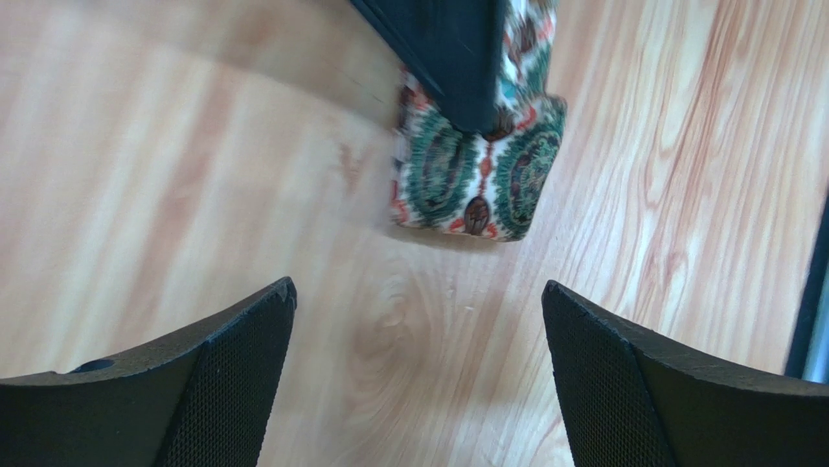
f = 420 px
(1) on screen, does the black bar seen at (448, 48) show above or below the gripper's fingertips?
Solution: above
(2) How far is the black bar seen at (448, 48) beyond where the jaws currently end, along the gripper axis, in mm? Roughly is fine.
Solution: 50 millimeters
